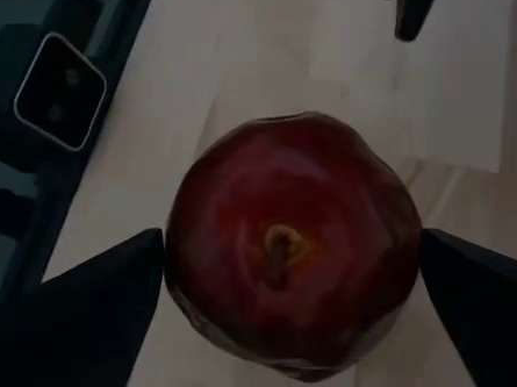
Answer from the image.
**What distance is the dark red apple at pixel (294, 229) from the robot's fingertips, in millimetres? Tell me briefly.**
The dark red apple at pixel (294, 229) sits 22 mm from the gripper's fingertips.

